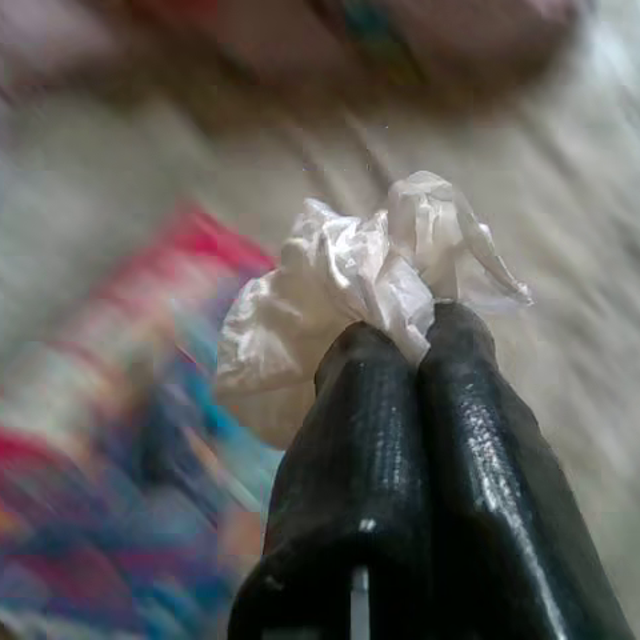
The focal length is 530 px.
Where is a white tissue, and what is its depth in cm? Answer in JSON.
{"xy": [327, 279], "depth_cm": 9.6}
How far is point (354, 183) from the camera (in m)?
0.309
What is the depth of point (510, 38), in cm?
32.5
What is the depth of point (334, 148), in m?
0.318
